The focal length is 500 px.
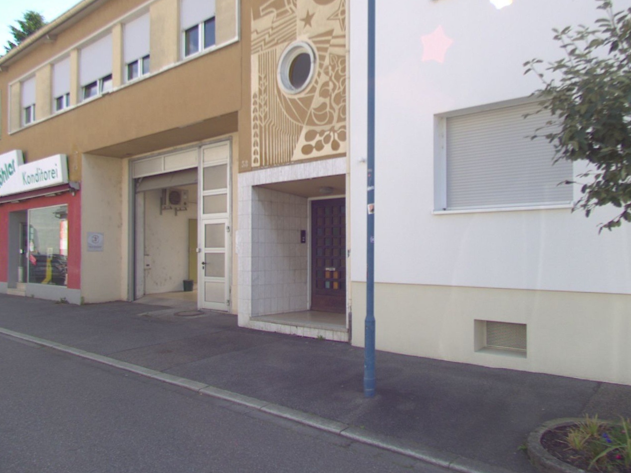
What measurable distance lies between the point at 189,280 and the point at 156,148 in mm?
4614

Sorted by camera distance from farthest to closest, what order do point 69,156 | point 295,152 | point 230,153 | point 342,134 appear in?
1. point 69,156
2. point 230,153
3. point 295,152
4. point 342,134

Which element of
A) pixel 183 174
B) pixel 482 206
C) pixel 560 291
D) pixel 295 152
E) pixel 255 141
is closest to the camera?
pixel 560 291

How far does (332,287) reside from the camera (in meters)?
9.68

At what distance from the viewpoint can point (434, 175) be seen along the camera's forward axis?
653 cm

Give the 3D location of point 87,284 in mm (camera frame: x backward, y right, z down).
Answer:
(-13466, -6060, 1250)

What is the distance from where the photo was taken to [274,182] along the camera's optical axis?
8.67 meters

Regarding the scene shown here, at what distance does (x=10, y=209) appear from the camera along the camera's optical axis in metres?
16.7

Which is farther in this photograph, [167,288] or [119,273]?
[167,288]

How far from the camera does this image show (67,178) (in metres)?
13.9

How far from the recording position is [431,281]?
6517 millimetres

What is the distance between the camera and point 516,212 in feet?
19.1

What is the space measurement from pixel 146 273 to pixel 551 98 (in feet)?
42.6

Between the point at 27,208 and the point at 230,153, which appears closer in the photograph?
the point at 230,153

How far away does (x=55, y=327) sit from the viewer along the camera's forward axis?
32.5 ft

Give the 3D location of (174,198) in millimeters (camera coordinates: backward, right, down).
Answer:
(-14994, -4185, -1099)

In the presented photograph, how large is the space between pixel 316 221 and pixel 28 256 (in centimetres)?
1225

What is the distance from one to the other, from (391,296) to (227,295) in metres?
5.16

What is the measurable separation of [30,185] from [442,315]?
13648mm

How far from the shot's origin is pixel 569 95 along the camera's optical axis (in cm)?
360

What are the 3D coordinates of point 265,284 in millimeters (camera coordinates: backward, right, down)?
(-9200, -908, 853)

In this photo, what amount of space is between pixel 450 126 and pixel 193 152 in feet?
23.6

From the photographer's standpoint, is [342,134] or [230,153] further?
[230,153]
